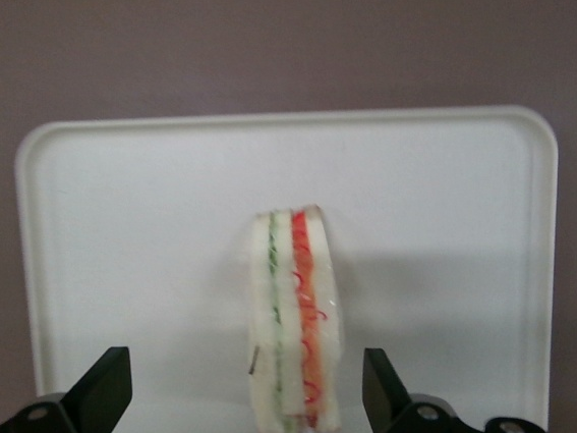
Query: What's the range from the camera to the sandwich at [294, 323] in centimeters?
Result: 23.2 centimetres.
Query: Depth of the point at [246, 248] from the viewer in centimeters?
Result: 28.8 centimetres.
Query: Along the viewing direction, how far away is the point at [191, 0] in centimeters?
Result: 27.9 centimetres.
Query: Let me check the distance from the point at [246, 248] to the sandwich at [294, 323]. Answer in centimeters.
Result: 7.7 centimetres.
